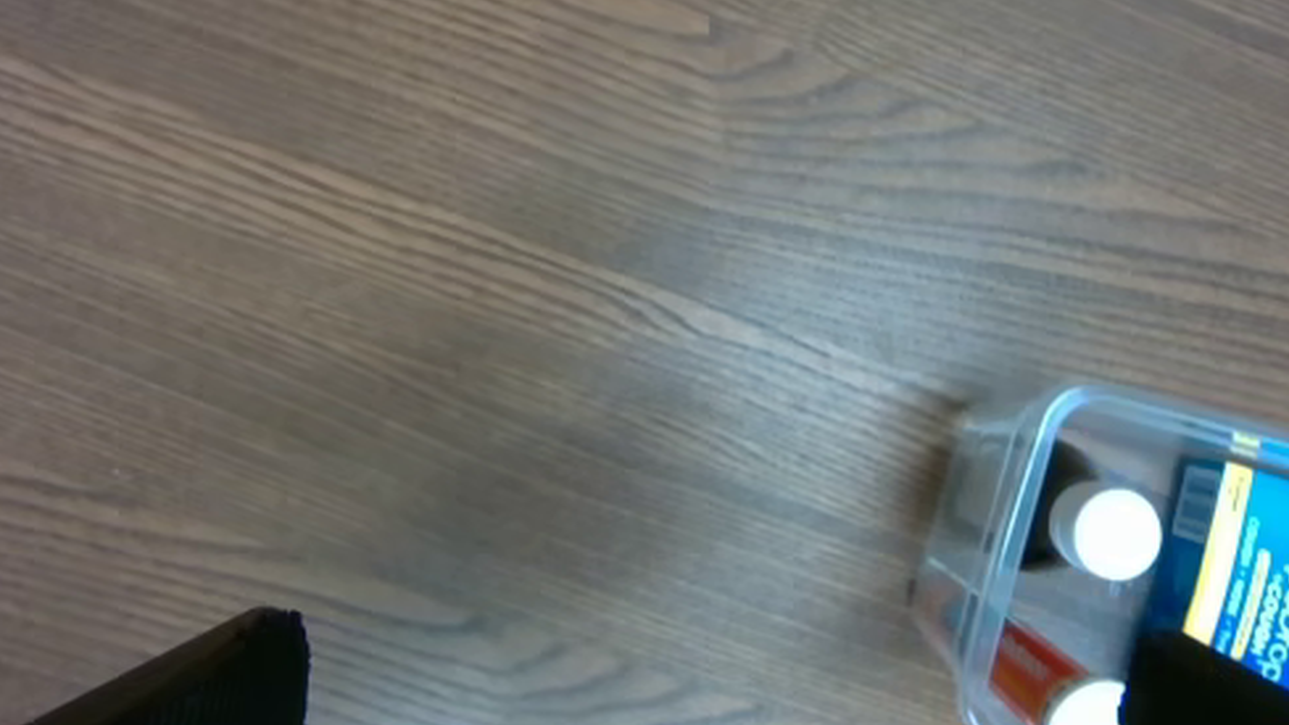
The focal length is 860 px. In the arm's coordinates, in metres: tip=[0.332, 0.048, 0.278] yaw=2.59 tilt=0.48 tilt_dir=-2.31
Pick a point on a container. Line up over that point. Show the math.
Container: at (1111, 436)
Where the gripper would land: (647, 442)
Error right in the image ≈ 0.216 m
Error up in the image ≈ 0.005 m
Image right, in the arm's axes = (cos(yaw), sin(yaw)) = (cos(2.59), sin(2.59)) = (-0.852, 0.524)
Image up, in the arm's axes = (-sin(yaw), cos(yaw)) = (-0.524, -0.852)
Move = error right × image right + error up × image up = 0.216 × (-0.852, 0.524) + 0.005 × (-0.524, -0.852) = (-0.187, 0.109) m
Target = tip + move = (0.332, 0.048) + (-0.187, 0.109) = (0.145, 0.157) m
Distance to move = √((-0.187)² + 0.109²) = 0.216 m
Lined up before the move (within 0.02 m)? 0.216 ≥ 0.02, so no
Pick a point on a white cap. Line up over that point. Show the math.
White cap: at (1105, 520)
Where the gripper would land: (647, 442)
Error right in the image ≈ 0.145 m
Error up in the image ≈ -0.014 m
Image right, in the arm's axes = (cos(yaw), sin(yaw)) = (cos(2.59), sin(2.59)) = (-0.852, 0.524)
Image up, in the arm's axes = (-sin(yaw), cos(yaw)) = (-0.524, -0.852)
Move = error right × image right + error up × image up = 0.145 × (-0.852, 0.524) + (-0.014) × (-0.524, -0.852) = (-0.116, 0.088) m
Target = tip + move = (0.332, 0.048) + (-0.116, 0.088) = (0.216, 0.136) m
Distance to move = √((-0.116)² + 0.088²) = 0.146 m
Lined up before the move (within 0.02 m)? 0.146 ≥ 0.02, so no
